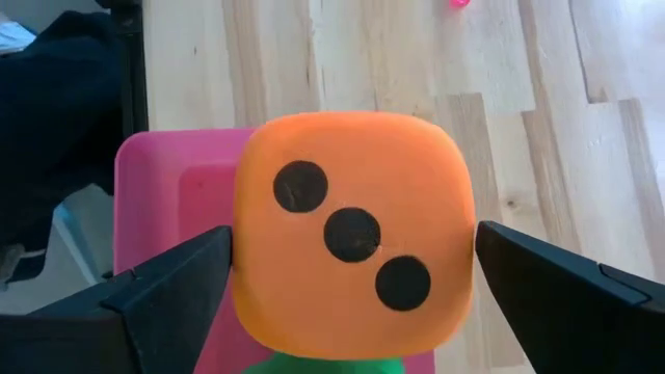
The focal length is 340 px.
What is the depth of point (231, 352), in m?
0.257
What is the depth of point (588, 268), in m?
0.074
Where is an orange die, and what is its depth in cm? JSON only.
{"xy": [351, 241], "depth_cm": 10.3}
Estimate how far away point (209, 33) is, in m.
0.283
